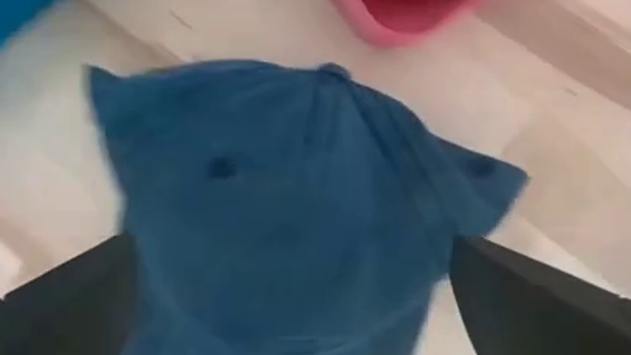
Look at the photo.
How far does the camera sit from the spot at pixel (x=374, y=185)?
About 20.5 cm.
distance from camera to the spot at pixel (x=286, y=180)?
About 19.3 cm.
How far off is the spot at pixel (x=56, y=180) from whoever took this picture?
About 26.3 cm.
